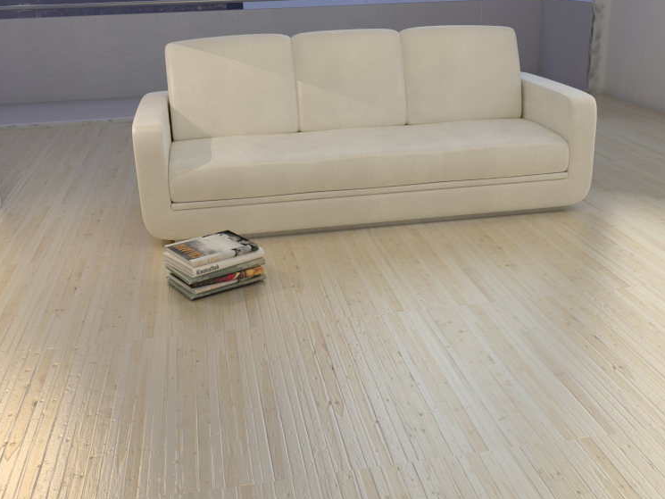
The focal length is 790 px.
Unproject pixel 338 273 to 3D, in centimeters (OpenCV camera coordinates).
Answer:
(3, 10, 326)

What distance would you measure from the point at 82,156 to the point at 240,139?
193cm

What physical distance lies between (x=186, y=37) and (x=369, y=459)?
610 cm

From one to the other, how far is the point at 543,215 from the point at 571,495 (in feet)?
7.17

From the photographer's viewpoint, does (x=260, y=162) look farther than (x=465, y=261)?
Yes

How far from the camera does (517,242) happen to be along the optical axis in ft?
11.6

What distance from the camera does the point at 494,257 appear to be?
11.0 feet

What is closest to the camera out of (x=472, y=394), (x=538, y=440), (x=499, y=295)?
(x=538, y=440)

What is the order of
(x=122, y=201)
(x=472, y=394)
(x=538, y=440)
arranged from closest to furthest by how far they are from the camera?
1. (x=538, y=440)
2. (x=472, y=394)
3. (x=122, y=201)

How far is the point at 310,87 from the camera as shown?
160 inches

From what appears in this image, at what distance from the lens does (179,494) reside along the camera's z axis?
1.95m

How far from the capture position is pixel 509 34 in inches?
167

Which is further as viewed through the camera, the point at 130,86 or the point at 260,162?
the point at 130,86

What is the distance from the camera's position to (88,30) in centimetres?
726

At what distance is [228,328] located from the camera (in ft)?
9.23

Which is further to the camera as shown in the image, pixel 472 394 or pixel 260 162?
pixel 260 162

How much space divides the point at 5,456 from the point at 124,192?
258 cm

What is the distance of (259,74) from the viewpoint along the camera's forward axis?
4.03 meters

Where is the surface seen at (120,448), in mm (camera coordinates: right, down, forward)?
(-571, 536, 2140)

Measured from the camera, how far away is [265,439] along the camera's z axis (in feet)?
7.06

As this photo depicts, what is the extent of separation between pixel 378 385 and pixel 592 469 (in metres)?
0.69

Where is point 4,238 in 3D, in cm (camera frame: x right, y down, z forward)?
(-157, -5, 383)

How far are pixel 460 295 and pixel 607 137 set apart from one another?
2.94 metres
